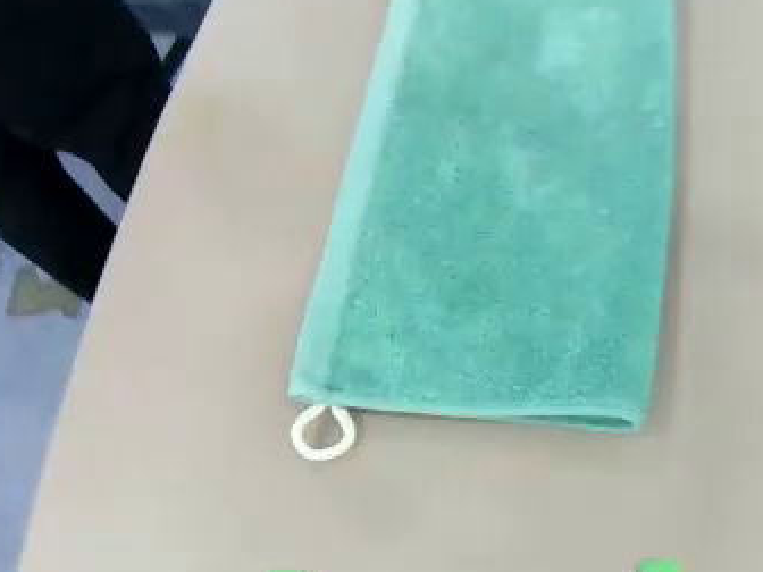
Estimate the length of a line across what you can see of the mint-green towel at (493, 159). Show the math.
Physical size: about 17.8 cm
Edge pixels: (352, 147), (673, 175)
Apparent size = sqrt((673 - 352)^2 + (175 - 147)^2) = 322 px
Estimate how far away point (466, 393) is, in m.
0.39
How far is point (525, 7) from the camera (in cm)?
47.2
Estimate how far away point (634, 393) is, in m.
0.38
